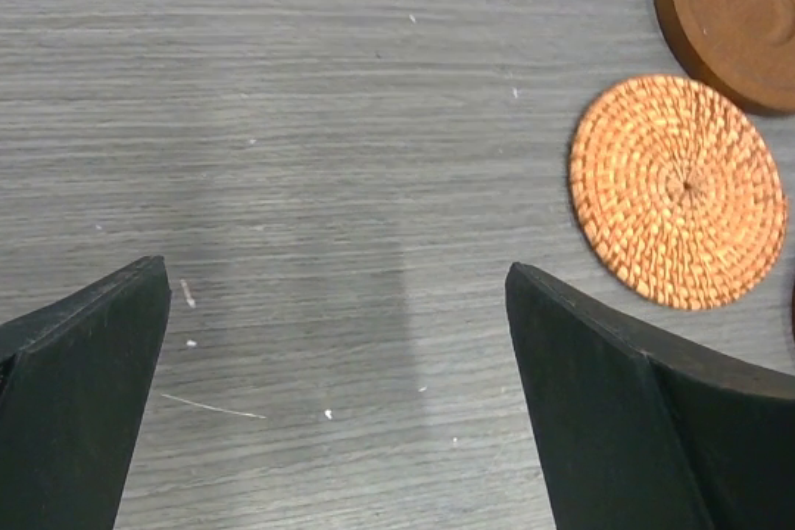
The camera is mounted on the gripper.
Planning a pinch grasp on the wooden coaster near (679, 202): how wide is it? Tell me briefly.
Looks like 10.6 cm.
